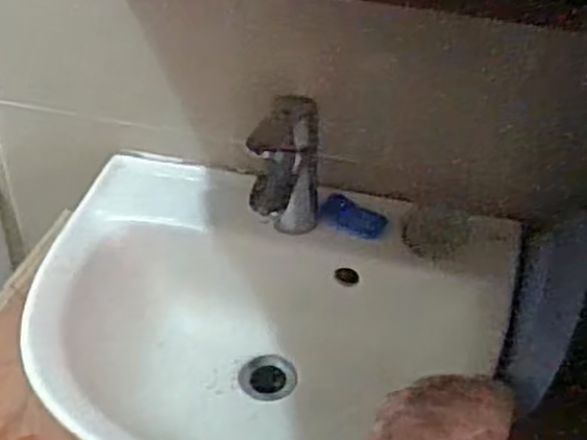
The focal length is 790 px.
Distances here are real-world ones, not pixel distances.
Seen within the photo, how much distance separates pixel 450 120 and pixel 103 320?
0.423 meters

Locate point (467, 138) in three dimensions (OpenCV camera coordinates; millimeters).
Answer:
(177, -83, 793)

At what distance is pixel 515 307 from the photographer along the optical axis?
76.1 cm

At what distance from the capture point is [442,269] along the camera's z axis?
2.654ft

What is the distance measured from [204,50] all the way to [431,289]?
365mm

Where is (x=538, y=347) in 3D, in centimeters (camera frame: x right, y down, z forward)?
(22.1, 11.5, 69.8)

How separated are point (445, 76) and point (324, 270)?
24.1cm

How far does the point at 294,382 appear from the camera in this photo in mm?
839

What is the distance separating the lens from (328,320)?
0.838 meters

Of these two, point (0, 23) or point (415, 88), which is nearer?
point (415, 88)

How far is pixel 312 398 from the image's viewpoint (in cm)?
81.6

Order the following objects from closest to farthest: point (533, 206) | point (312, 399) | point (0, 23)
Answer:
point (533, 206)
point (312, 399)
point (0, 23)

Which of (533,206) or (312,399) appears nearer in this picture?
(533,206)

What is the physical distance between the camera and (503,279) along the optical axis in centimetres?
77.1

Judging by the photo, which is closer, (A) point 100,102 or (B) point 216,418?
(B) point 216,418

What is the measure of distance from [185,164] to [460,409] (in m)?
0.427

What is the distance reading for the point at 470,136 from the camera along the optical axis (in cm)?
78.9

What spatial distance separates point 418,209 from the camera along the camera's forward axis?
0.832 metres

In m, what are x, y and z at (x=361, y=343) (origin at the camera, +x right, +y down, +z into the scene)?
(0.071, 0.128, 0.818)

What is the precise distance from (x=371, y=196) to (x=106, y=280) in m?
0.302

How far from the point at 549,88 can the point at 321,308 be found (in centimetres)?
32.7

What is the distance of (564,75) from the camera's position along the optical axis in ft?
2.299

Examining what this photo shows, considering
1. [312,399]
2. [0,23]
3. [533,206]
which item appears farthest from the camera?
[0,23]
